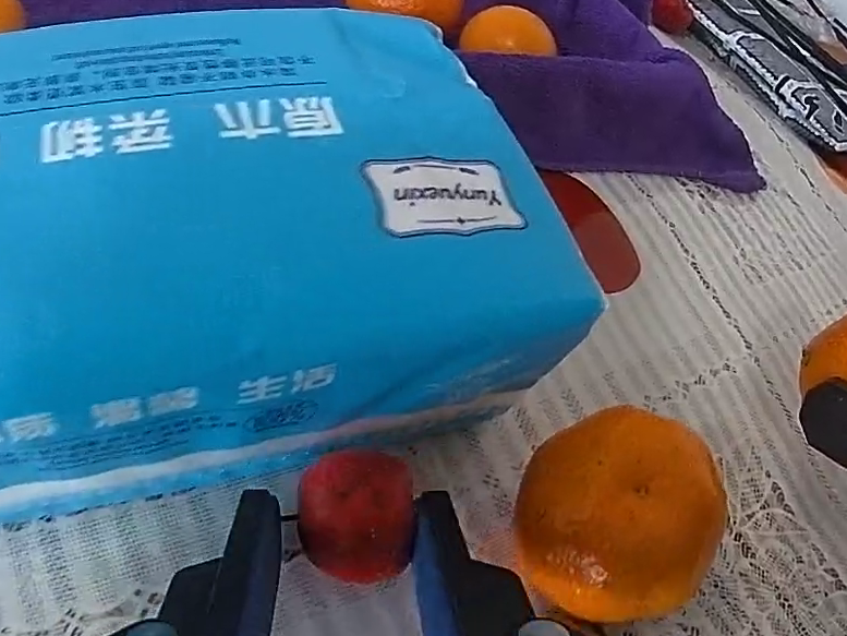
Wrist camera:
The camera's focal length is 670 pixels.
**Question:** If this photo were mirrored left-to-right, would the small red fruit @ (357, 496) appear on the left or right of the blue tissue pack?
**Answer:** left

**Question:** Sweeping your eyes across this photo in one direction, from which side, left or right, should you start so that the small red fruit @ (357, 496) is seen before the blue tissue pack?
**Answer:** right

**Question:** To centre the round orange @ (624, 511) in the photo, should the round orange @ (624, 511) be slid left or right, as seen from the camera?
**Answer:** left

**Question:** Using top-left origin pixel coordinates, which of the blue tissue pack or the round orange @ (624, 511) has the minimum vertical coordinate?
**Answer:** the blue tissue pack

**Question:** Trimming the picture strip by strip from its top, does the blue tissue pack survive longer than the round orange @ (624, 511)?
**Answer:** no

